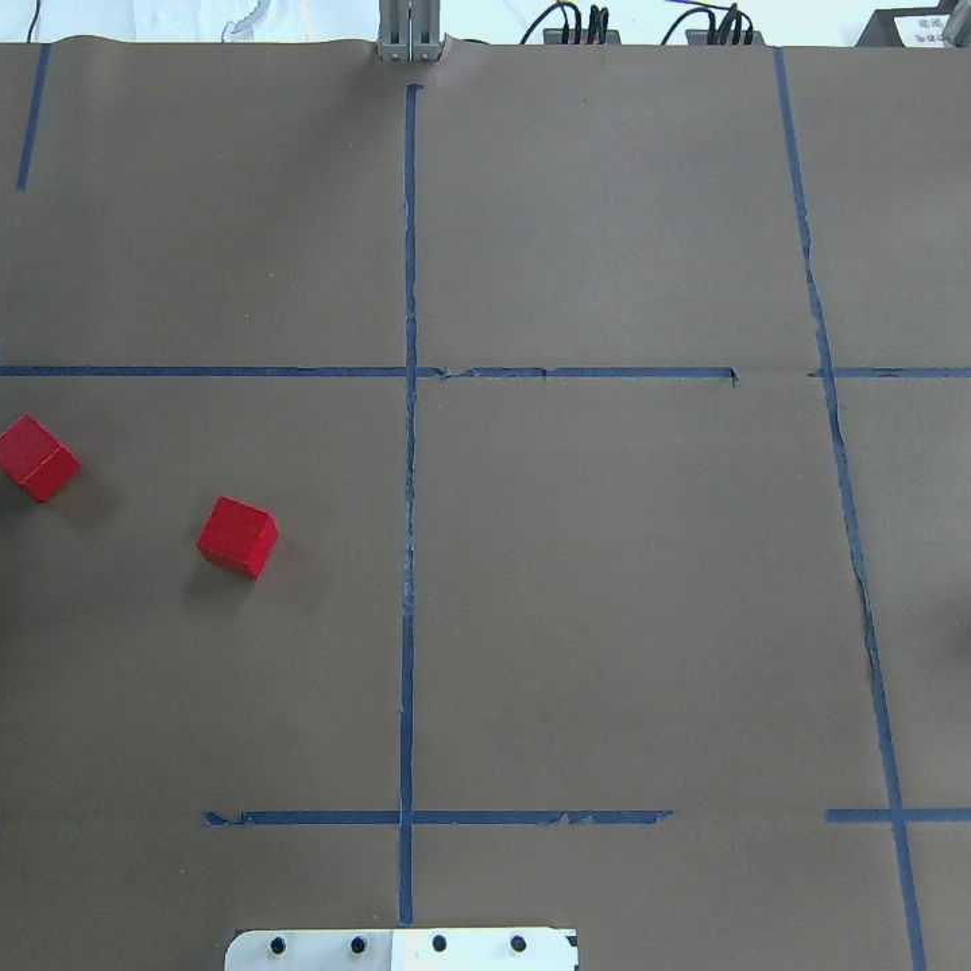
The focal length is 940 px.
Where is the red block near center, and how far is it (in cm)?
(238, 536), 78.6 cm
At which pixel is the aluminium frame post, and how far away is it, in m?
(407, 31), 0.993 m
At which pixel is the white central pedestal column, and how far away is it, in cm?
(287, 948), 71.1 cm
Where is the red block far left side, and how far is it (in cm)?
(43, 465), 81.6 cm
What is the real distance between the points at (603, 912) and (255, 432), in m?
0.50
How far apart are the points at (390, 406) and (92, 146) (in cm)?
43.1
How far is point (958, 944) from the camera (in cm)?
73.0
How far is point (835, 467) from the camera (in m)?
0.86
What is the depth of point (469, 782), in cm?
76.5
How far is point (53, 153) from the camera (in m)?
0.98
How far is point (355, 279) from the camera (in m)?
0.93
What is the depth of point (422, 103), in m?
1.01
